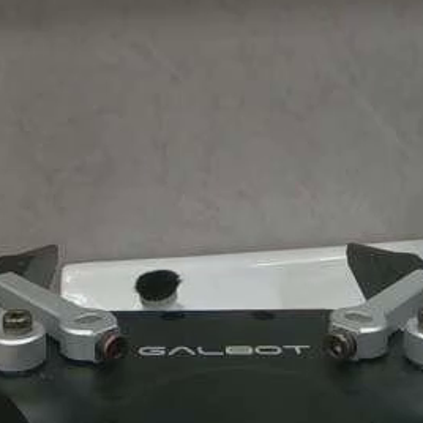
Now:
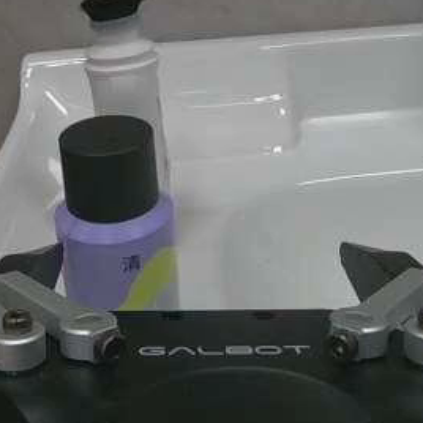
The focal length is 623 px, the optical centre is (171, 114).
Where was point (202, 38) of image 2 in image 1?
[209, 252]
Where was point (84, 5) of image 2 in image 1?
[136, 284]
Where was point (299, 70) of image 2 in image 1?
[289, 283]
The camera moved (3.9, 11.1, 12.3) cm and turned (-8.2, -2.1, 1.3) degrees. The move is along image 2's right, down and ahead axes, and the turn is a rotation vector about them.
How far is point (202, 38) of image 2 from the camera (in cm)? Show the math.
In image 1: (209, 252)
Lens distortion: small
With the camera's turn undone = (209, 252) rotated by (8.2, 2.1, -1.3) degrees = (233, 160)
Shift in y = 160 - 38 = 122 px
Pixels from centre = 160 - 114 = 46 px
Depth = (focal length * move down - pixels from centre * move ahead) / shift = (623 * 11.1 - 46 * 12.3) / 122 = (6915.3 - 565.8) / 122 = 6349.5 / 122 = 52.0 cm
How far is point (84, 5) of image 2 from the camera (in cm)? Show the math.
In image 1: (136, 284)
Lens distortion: small
With the camera's turn undone = (136, 284) rotated by (8.2, 2.1, -1.3) degrees = (162, 192)
Shift in y = 192 - 5 = 187 px
Pixels from centre = 192 - 114 = 78 px
Depth = (focal length * move down - pixels from centre * move ahead) / shift = (623 * 11.1 - 78 * 12.3) / 187 = (6915.3 - 959.4) / 187 = 5955.9 / 187 = 31.8 cm
